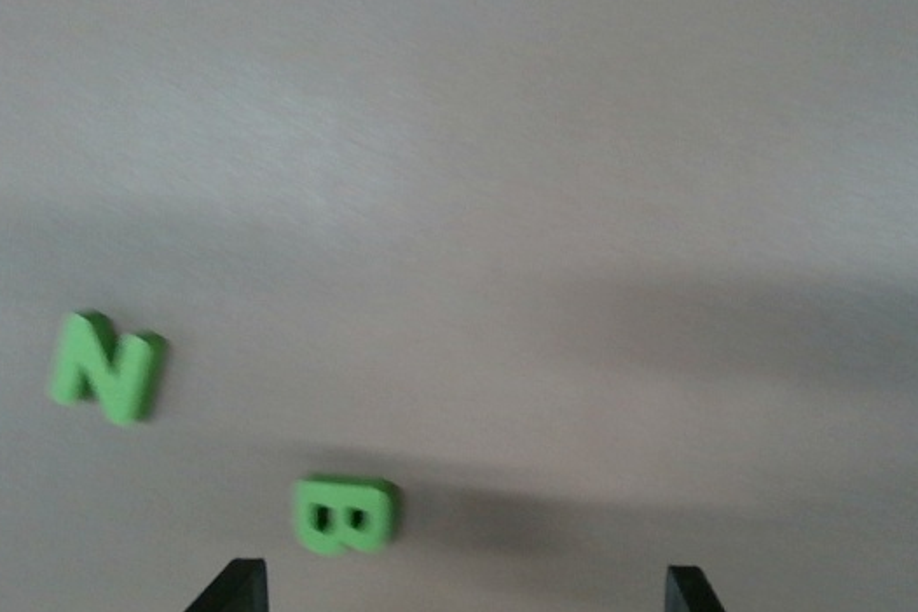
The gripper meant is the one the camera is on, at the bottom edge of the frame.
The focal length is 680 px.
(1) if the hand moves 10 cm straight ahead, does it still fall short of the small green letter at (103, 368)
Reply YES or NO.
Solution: NO.
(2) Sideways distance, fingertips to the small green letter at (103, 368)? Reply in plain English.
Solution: Laterally, the small green letter at (103, 368) lies away from the gripper tips by 12.2 cm to the left.
